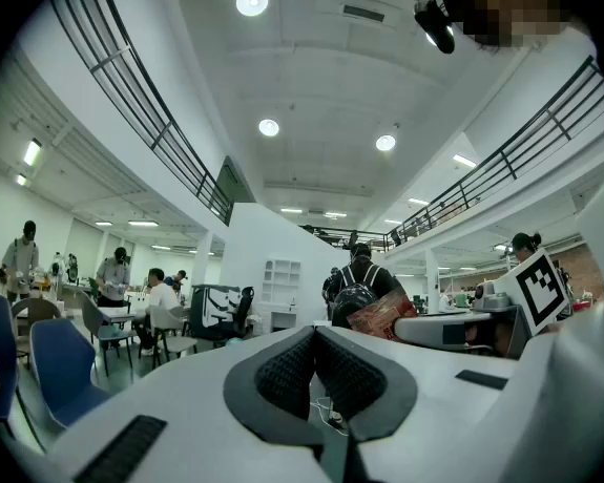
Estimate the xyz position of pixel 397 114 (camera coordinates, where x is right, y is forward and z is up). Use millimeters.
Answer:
(2733, 3558, 3811)

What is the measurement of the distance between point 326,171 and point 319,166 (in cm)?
38.9

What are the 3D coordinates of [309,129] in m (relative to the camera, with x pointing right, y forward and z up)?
(0.192, 4.646, 3.664)

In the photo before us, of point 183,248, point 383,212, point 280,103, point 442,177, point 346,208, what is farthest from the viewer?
point 346,208

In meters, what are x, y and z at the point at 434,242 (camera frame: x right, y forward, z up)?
(3.824, 3.760, 0.028)

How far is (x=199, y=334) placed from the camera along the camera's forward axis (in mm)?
2769

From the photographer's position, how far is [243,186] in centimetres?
755.1

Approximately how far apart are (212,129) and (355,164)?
5.058 metres

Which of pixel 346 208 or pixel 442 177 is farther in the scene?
pixel 346 208

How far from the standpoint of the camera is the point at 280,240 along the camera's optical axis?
482.6 centimetres

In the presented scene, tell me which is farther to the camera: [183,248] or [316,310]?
[183,248]

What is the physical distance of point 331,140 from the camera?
494.7cm

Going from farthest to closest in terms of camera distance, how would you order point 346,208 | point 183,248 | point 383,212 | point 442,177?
point 346,208
point 383,212
point 183,248
point 442,177

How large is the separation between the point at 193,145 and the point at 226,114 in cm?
143.0

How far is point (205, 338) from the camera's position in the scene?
277.1cm

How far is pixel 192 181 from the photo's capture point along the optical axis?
10.975 ft

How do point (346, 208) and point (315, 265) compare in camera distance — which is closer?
point (315, 265)

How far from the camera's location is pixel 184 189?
2.759 metres

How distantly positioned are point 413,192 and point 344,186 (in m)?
3.215

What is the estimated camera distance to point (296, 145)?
5.292 metres

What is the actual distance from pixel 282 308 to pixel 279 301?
27.5 cm

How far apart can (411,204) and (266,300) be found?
7927 mm

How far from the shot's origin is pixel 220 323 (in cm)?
225.3
